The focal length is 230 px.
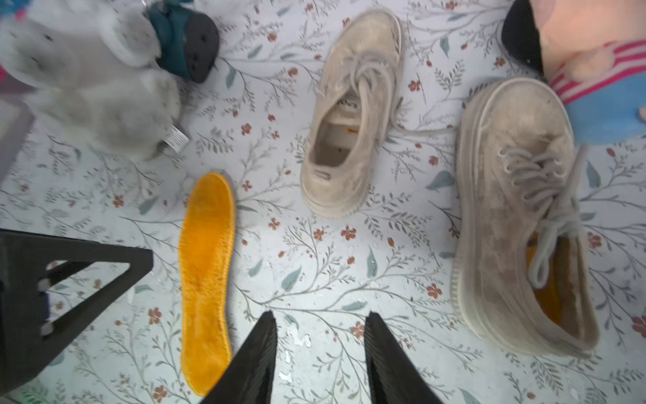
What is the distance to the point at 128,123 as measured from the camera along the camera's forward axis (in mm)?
275

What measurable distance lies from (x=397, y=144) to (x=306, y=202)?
5.31 inches

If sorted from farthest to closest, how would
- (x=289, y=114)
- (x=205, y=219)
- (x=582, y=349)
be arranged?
(x=289, y=114)
(x=205, y=219)
(x=582, y=349)

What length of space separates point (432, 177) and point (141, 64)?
0.37 metres

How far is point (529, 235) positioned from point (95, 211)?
511 mm

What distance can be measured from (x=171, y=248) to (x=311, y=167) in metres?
0.23

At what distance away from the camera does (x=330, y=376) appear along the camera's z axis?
0.23 meters

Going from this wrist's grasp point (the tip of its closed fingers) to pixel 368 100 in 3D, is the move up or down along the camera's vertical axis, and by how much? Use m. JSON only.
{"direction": "up", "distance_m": 0.135}

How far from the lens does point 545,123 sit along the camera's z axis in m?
0.22

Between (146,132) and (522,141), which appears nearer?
(522,141)

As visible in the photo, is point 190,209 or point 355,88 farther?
point 190,209

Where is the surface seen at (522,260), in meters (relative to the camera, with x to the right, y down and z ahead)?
(0.154, 0.044, 0.171)

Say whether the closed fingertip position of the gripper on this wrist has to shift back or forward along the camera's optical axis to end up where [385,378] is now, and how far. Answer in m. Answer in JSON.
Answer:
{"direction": "back", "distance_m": 0.027}

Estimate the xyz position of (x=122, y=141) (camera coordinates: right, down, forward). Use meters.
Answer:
(-0.246, -0.066, 0.280)

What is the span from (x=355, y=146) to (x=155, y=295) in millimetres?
301

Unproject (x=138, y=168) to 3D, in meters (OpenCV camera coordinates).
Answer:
(-0.271, -0.041, 0.335)

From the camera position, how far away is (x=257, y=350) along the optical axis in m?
0.07

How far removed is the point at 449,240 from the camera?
0.25m

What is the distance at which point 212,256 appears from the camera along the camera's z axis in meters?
0.27

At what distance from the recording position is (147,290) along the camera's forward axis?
0.951 feet

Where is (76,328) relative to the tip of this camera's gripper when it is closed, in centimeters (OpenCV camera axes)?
(-12.5, 1.1, 2.0)

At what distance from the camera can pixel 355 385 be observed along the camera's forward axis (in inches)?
9.06

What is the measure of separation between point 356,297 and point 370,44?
27.5 cm

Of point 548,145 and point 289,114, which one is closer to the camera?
point 548,145

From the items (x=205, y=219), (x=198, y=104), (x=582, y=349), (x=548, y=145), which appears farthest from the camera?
(x=198, y=104)

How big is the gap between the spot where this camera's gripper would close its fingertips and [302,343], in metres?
0.18

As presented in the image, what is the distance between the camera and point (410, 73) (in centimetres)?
30.6
